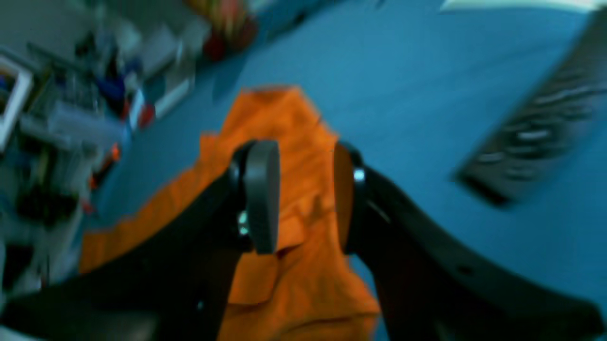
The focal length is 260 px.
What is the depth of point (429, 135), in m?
0.206
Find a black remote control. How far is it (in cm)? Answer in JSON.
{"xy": [534, 141], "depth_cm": 15.6}
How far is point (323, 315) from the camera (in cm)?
20.6
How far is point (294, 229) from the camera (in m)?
0.246
